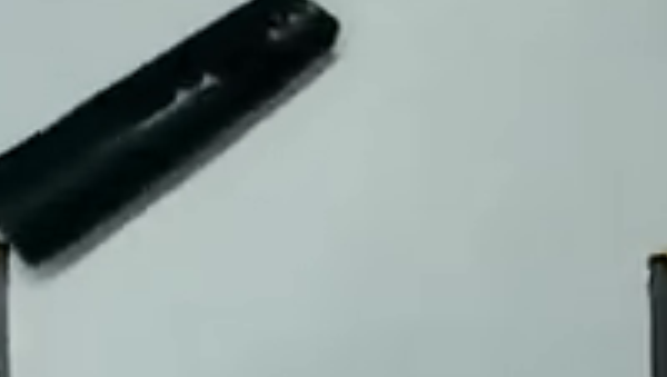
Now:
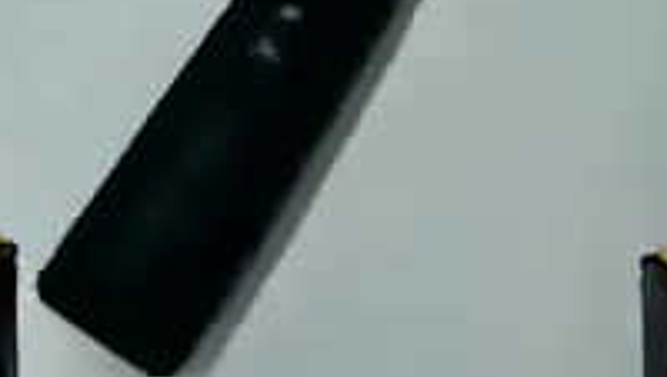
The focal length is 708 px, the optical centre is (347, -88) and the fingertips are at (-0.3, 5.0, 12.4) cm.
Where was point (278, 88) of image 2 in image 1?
[169, 121]
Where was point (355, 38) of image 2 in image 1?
[230, 108]
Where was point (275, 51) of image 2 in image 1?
[189, 101]
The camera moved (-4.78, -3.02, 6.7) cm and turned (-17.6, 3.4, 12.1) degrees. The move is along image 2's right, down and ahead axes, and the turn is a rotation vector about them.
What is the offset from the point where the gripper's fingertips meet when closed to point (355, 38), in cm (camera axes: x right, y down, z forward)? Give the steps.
In image 1: (230, 108)
Lens distortion: small
With the camera's turn undone = (230, 108) rotated by (17.6, -3.4, -12.1) degrees = (212, -88)
Disparity in x = 212 - 355 = -143 px
Pixels from centre = 212 - 347 = -135 px
Depth = (focal length × move right - pixels from centre × move ahead) / disparity = (708 × (-4.78) - (-135) × 6.7) / (-143) = (-3384.24 - (-904.5)) / (-143) = -2479.74 / (-143) = 17.3 cm
Right of the camera = (x - centre x) × depth / focal length = (355 - 347) × 17.3 / 708 = 0.2 cm
Down from the camera = (y - centre y) × depth / focal length = (38 - (-88)) × 17.3 / 708 = 3.1 cm
Offset = (right, down, depth) - fingertips = (0.2, 3.1, 17.3) - (-0.3, 5.0, 12.4) = (0.5, -1.9, 4.9) cm
Between the fingers? no
